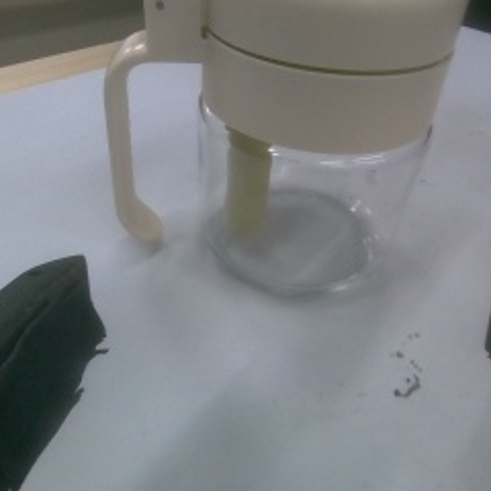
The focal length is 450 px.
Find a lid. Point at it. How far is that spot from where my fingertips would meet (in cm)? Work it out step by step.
Where the fingertips would meet: at (283, 275), depth ≈ 11.4 cm
Lid: at (328, 35), depth ≈ 11.3 cm
Ahead = object depth - fingertip depth = 11.3 - 11.4 = -0.1 cm
Right of the fingertips ≈ 1.2 cm
Down from the fingertips ≈ -6.1 cm
Distance = sqrt(ahead^2 + right^2 + down^2) = sqrt((-0.1)^2 + 1.2^2 + (-6.1)^2) = 6.2 cm
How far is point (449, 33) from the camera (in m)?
0.13
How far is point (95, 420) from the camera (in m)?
0.14
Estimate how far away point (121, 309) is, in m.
0.17
